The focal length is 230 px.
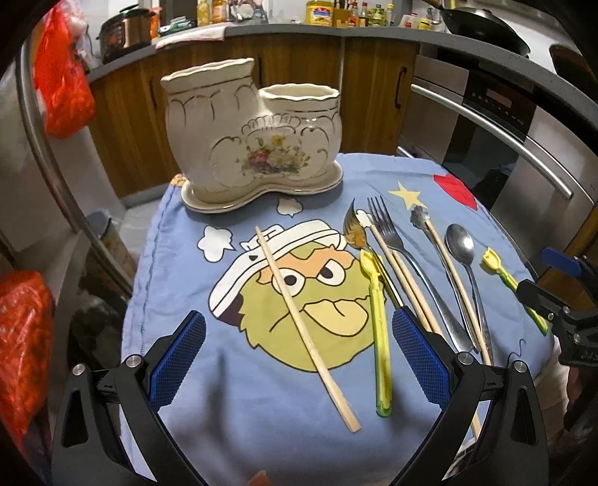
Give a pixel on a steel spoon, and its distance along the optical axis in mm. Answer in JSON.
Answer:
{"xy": [461, 243], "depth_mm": 209}

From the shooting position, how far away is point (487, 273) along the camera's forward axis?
0.192 metres

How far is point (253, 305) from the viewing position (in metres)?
0.173

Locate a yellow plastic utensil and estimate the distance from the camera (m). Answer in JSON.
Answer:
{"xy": [379, 329], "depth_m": 0.155}

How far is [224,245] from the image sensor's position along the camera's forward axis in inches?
8.27

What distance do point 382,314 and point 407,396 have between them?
68mm

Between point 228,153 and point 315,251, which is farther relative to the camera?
point 315,251

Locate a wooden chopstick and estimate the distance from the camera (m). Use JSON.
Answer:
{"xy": [294, 313], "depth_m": 0.168}

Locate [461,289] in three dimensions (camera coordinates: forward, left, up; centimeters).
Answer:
(17.7, -15.4, -4.1)

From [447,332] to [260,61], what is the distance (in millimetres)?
1061

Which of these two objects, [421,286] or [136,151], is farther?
[136,151]

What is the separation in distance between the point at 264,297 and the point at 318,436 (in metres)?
0.113

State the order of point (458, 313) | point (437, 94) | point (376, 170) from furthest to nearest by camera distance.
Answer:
point (437, 94) > point (376, 170) > point (458, 313)

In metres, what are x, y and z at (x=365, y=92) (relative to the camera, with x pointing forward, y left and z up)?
(0.737, -0.261, 0.610)

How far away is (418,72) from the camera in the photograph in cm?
45.7

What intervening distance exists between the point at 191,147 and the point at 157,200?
1146 millimetres

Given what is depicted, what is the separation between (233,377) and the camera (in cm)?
13.4

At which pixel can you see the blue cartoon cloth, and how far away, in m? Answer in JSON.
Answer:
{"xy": [179, 261], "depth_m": 0.196}

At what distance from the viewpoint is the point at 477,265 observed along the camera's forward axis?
199 mm

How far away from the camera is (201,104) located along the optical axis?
14.2cm

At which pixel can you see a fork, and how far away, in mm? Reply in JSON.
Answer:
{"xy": [388, 235], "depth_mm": 226}

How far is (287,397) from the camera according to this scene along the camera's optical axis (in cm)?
12.7

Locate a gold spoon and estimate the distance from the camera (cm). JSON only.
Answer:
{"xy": [353, 228], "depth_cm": 23.1}
